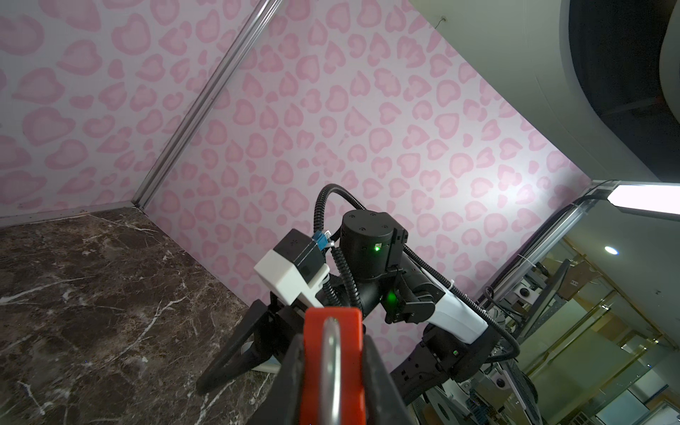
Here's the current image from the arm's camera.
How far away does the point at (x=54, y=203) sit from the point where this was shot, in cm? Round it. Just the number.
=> 53
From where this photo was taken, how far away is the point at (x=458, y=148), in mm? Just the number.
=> 716
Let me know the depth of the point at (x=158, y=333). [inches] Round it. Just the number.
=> 19
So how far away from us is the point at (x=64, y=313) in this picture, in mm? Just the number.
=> 399
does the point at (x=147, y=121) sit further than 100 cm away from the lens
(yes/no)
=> no
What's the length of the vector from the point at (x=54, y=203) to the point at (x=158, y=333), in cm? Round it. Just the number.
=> 37
